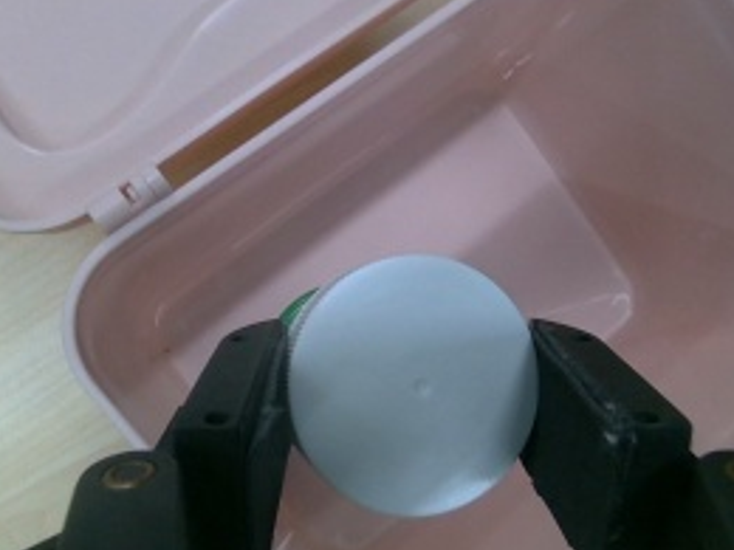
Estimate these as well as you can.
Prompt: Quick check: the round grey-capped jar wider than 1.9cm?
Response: yes

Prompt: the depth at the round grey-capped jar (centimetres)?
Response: 9.3cm

